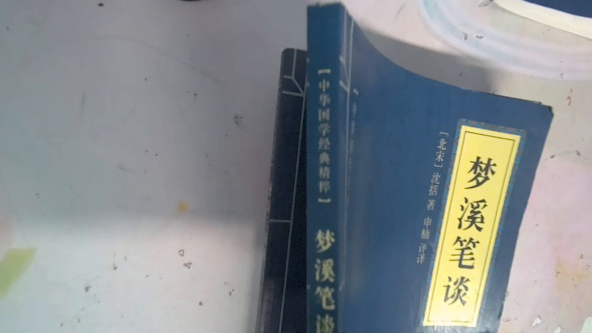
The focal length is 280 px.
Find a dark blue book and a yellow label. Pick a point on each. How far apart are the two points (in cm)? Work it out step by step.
Dark blue book: at (424, 154), depth ≈ 12.7 cm
Yellow label: at (486, 148), depth ≈ 13.2 cm
Offset across the image ≈ 3.1 cm
Depth offset = 13.2 - 12.7 = 0.5 cm
Distance = √(offset across the image² + depth offset²) = √(3.1² + 0.5²) = 3.1 cm
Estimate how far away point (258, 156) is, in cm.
13.8
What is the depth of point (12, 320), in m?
0.122
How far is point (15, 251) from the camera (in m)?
0.119
